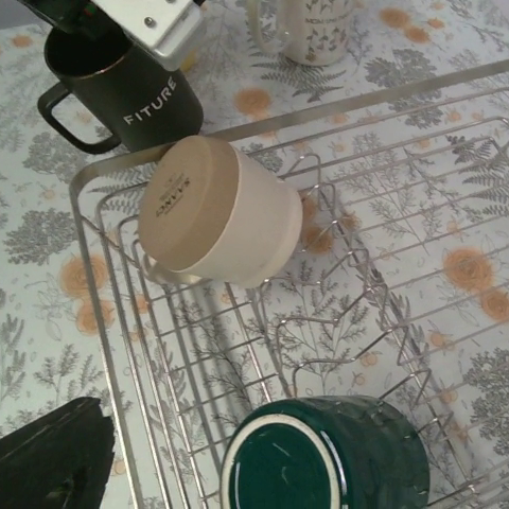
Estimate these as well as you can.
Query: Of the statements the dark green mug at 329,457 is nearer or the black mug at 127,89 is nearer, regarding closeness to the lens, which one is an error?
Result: the black mug is nearer
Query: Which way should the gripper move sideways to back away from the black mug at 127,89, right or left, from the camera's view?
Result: right
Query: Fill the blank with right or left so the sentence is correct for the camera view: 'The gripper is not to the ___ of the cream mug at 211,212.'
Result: left
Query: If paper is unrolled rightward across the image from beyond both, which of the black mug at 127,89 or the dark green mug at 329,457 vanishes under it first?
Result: the black mug
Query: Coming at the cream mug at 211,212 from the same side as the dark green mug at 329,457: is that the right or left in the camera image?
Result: right
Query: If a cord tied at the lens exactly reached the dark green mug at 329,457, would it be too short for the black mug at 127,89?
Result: yes
